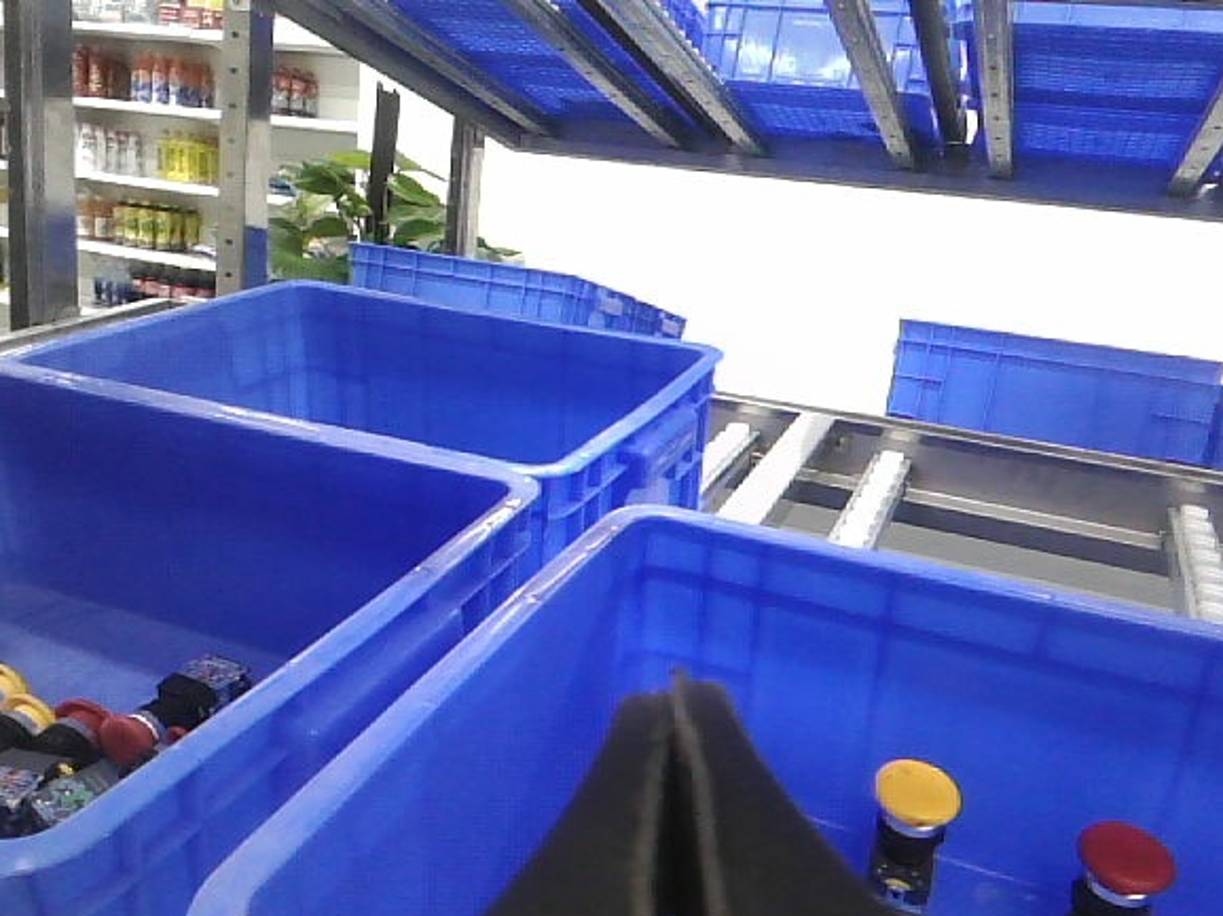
Q: Based on the image, is the yellow button seen at (915, 792) less than 80 mm across? Answer yes or no.
A: yes
Q: To place the dark red button seen at (1126, 857) at the bright blue box seen at (415, 360), would a person move it down or up in the picture?
A: up
Q: To bring the dark red button seen at (1126, 857) to the yellow button seen at (915, 792), is the motion to the right or to the left in the image?
A: left
Q: Which direction, right or left, gets the yellow button seen at (915, 792) over to the bright blue box seen at (415, 360)?
A: left
